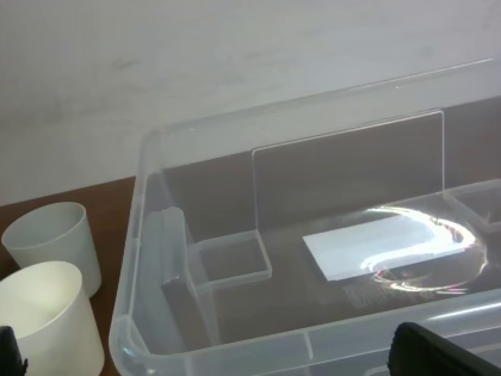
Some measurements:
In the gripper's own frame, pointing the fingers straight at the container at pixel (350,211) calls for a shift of 14.7 cm right and 11.0 cm down.
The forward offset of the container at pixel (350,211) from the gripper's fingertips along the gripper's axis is 29.5 cm.
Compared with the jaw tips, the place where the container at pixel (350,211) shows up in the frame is higher.
